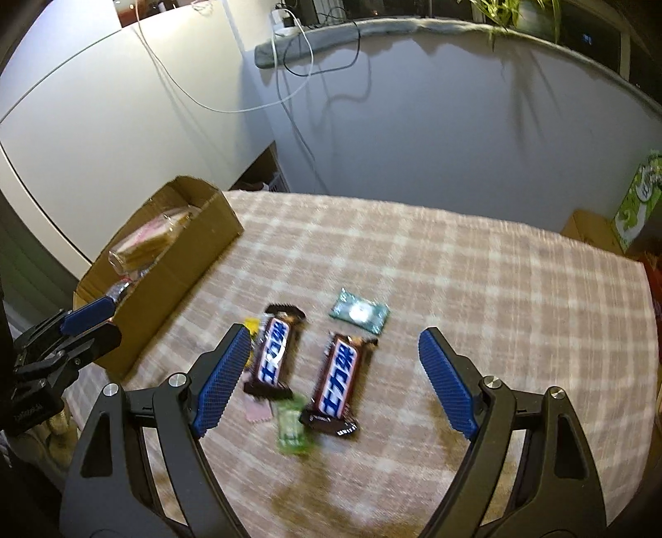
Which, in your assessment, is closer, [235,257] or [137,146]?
[235,257]

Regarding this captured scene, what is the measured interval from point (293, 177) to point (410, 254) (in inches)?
28.54

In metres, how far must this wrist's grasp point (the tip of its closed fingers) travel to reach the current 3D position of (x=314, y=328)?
0.083

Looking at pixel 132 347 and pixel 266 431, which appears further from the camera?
pixel 132 347

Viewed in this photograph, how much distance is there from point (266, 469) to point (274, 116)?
810 millimetres

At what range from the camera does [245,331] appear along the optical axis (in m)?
0.109

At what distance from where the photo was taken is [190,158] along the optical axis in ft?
1.591

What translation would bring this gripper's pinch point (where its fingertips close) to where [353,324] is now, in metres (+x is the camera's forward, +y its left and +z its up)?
(0.072, -0.016, -0.014)

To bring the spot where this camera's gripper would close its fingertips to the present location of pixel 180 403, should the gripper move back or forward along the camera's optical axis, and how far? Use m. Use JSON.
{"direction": "back", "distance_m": 0.070}

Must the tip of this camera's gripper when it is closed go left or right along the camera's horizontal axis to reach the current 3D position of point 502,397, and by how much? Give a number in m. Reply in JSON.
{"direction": "right", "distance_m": 0.053}

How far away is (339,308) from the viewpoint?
0.690 feet

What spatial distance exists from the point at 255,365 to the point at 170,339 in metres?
0.129

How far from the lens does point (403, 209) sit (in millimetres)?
267

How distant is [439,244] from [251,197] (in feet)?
0.833

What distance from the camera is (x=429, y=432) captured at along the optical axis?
0.139 metres

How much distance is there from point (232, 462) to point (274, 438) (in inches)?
1.81

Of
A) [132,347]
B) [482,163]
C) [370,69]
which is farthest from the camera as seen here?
[482,163]

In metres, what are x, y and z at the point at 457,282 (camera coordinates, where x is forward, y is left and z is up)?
(0.202, -0.108, -0.018)

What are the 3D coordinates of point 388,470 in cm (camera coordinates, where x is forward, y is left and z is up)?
(12.8, -3.8, -14.3)

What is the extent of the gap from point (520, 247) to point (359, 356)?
7.48 inches

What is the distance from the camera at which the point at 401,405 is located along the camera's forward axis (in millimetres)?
156

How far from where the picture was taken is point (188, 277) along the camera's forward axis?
9.96 inches

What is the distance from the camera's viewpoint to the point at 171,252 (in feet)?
0.728

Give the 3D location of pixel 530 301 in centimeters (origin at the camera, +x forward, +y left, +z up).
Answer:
(17.2, -17.3, -3.5)

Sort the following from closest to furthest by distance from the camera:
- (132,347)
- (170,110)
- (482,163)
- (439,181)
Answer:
1. (132,347)
2. (170,110)
3. (482,163)
4. (439,181)

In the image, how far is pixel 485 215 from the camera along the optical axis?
66.4 cm

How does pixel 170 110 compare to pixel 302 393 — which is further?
pixel 170 110
